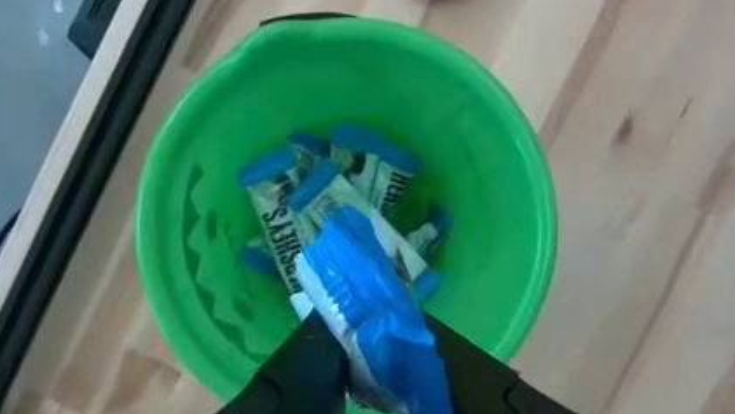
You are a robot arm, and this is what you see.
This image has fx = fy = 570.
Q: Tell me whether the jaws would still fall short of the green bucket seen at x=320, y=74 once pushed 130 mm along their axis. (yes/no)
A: Yes
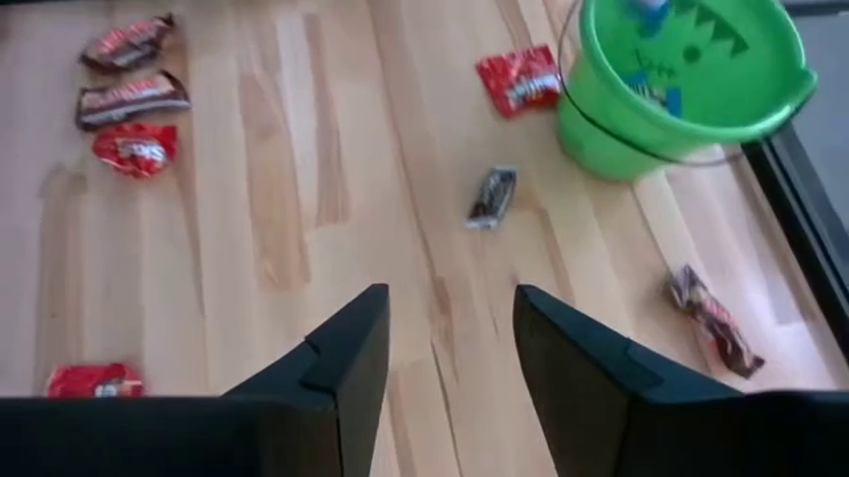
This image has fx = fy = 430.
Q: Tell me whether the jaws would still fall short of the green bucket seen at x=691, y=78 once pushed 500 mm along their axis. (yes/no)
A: No
